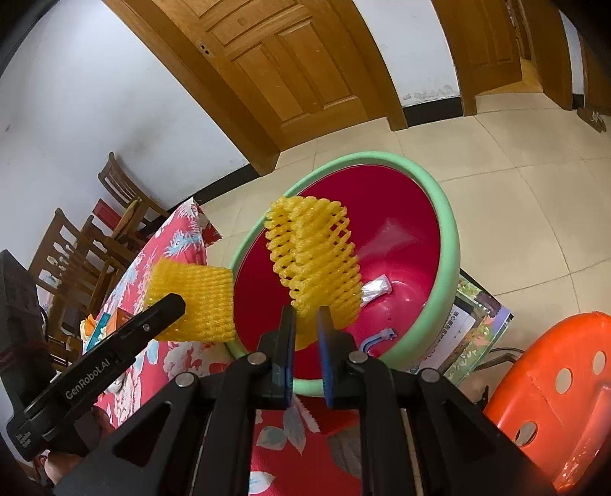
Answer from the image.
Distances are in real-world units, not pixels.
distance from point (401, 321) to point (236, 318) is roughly 27 cm
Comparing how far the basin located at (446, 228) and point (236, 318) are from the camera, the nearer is the basin located at (446, 228).
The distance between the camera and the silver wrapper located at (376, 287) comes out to 40 cm.
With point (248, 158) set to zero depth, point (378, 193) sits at -113 cm.
